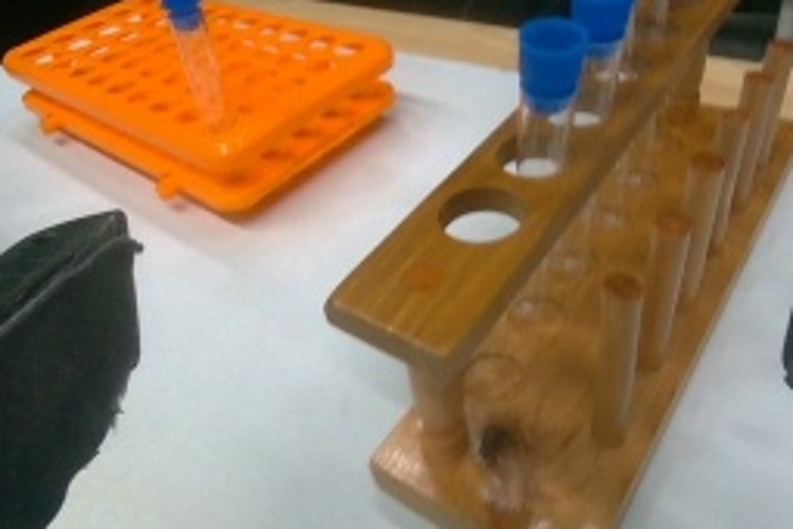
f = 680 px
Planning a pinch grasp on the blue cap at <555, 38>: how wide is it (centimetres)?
In reality, the blue cap at <555, 38> is 1.4 cm wide.
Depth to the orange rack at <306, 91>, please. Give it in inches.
The distance between the lens and the orange rack at <306, 91> is 13.0 in.
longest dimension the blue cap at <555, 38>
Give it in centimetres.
At its longest, the blue cap at <555, 38> measures roughly 2.2 cm.
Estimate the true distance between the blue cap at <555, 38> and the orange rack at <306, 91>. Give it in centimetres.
The straight-line distance between the blue cap at <555, 38> and the orange rack at <306, 91> is 18.4 cm.
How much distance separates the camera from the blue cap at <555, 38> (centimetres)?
From the lens, the blue cap at <555, 38> is about 16.7 cm away.
